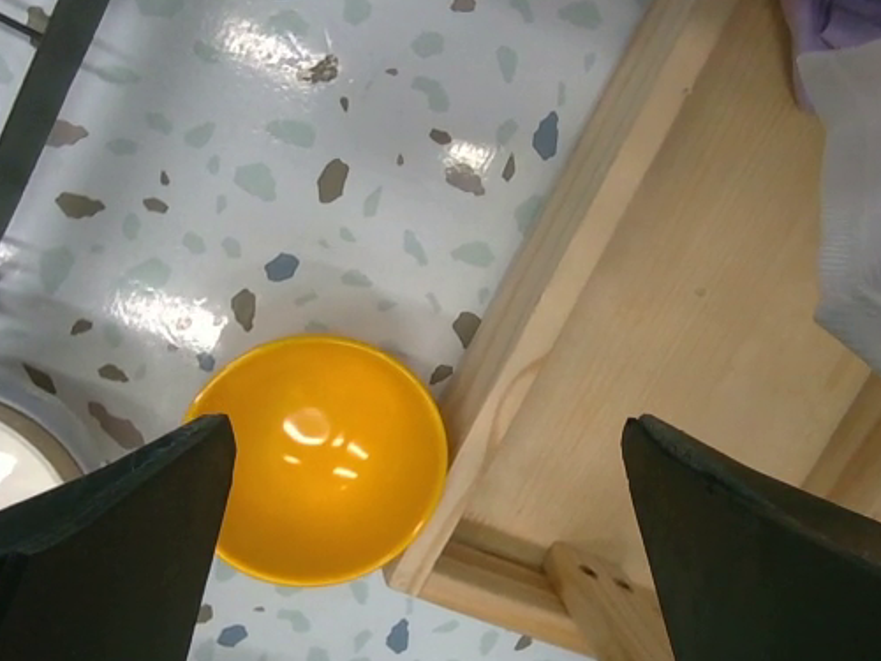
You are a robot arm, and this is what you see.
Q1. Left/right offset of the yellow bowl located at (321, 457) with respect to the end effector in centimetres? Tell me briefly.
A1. Best guess: 5 centimetres to the left.

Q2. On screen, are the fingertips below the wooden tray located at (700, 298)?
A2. Yes.

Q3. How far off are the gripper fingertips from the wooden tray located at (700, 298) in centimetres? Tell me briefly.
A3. Something like 25 centimetres.

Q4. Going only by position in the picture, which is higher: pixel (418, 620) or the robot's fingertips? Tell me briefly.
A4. In the picture, the robot's fingertips appear higher than pixel (418, 620).

